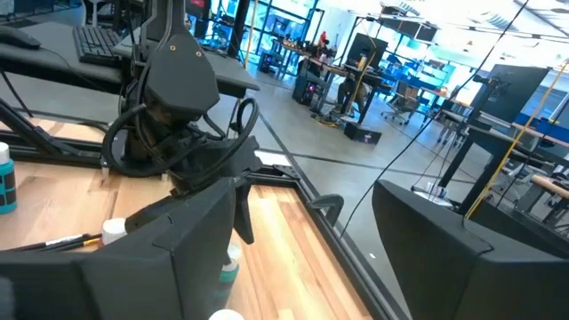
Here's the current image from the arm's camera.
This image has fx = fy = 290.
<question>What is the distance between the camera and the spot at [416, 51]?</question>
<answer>5.087 m</answer>
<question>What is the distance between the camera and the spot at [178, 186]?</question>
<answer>0.314 m</answer>
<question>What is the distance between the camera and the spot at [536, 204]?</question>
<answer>2.268 m</answer>
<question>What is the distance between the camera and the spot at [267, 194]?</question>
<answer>0.669 m</answer>
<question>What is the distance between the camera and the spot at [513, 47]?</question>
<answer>4.402 m</answer>
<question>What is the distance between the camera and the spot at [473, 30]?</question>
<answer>4.659 m</answer>
